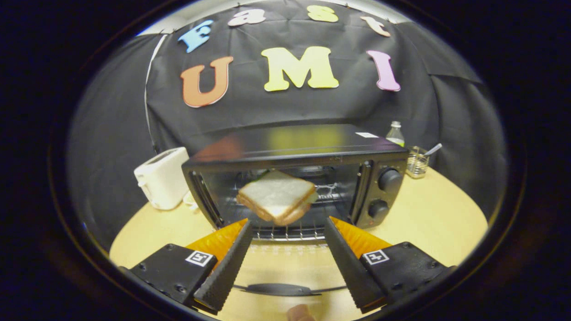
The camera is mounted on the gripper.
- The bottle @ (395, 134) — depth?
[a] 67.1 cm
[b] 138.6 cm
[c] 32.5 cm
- [c] 32.5 cm
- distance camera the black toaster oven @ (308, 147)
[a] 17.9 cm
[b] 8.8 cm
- [a] 17.9 cm
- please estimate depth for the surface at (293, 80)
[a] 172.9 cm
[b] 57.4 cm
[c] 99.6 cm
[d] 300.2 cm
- [b] 57.4 cm
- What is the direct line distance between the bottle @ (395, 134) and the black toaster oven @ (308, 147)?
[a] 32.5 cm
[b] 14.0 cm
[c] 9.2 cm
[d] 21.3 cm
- [a] 32.5 cm
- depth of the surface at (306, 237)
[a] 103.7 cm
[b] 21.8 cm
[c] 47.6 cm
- [b] 21.8 cm
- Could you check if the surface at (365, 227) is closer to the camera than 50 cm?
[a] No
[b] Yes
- [b] Yes
